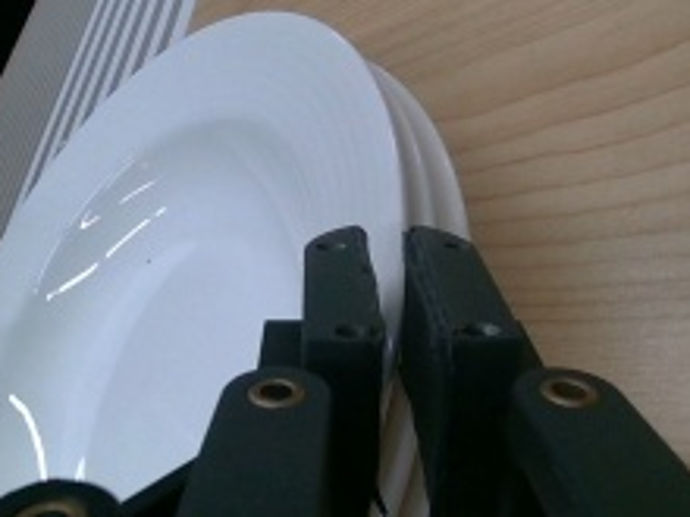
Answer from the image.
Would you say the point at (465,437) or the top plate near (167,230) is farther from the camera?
The top plate near (167,230).

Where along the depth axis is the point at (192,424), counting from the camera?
Approx. 19.0 centimeters.

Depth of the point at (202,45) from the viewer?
Approx. 20.8 centimeters.

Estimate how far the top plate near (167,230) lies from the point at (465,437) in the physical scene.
Approx. 16.5 centimeters.

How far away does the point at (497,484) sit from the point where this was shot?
Approx. 8.1 centimeters.

